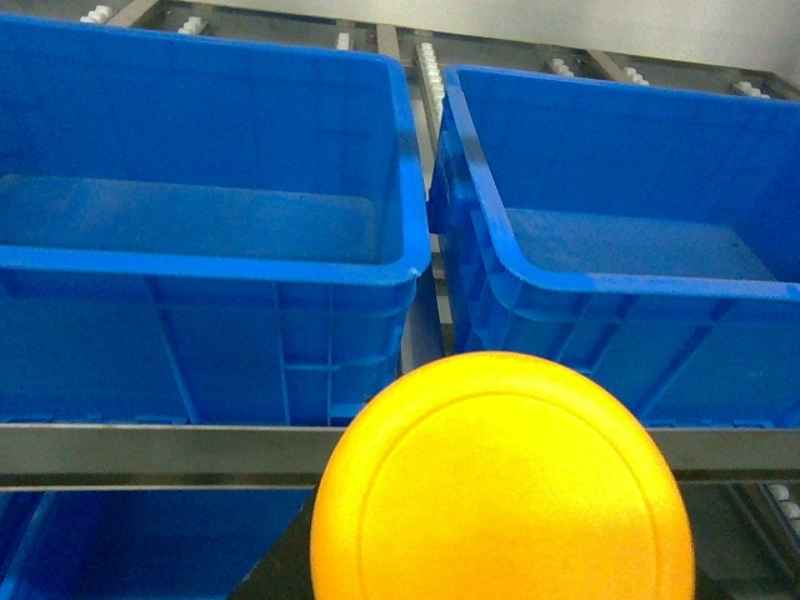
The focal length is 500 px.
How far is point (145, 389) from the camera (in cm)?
31.4
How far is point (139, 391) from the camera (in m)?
0.316
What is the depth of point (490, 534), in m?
0.073
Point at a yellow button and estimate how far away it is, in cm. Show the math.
Position in the image: (499, 483)
Edges: (323, 475), (673, 475)
Size in the image = 673 - 323 = 350 px
Real size: about 5.6 cm
Distance = focal length * real size / size in the image = 500 * 5.6 / 350 = 8.0 cm
